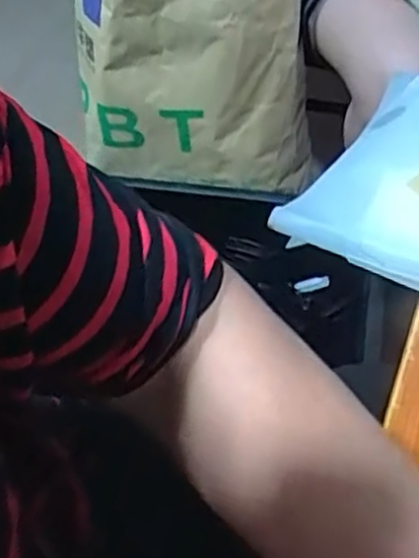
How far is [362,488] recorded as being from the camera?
0.901 ft

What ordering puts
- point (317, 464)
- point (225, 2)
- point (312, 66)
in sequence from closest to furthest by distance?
point (317, 464), point (225, 2), point (312, 66)

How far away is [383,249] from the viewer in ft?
1.37

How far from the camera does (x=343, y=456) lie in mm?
283

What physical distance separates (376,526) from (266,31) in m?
0.63

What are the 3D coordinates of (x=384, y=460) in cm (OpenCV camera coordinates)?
(6.7, 7.0, 28.3)

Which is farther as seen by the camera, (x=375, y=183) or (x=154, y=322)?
(x=375, y=183)

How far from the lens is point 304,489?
0.28m

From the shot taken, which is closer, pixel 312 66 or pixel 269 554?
pixel 269 554

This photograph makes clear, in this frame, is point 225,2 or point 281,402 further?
point 225,2

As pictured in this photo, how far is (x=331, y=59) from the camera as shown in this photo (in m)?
0.81

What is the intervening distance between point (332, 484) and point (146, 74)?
0.60 m

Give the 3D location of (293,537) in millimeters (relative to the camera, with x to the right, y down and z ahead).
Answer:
(33, 101, 288)

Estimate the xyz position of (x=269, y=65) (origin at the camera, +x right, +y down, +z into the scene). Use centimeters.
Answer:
(6.5, -23.2, 77.8)

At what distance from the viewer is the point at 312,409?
0.29 metres

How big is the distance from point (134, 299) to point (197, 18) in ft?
1.70

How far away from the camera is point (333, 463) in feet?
0.93

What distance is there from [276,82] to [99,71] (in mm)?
196

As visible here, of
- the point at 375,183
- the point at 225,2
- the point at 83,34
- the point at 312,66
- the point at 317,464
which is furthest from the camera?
the point at 312,66

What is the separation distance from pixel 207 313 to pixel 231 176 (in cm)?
59.9

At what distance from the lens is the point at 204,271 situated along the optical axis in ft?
1.02

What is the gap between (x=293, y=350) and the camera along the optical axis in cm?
31.4

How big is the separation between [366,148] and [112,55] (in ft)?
1.23
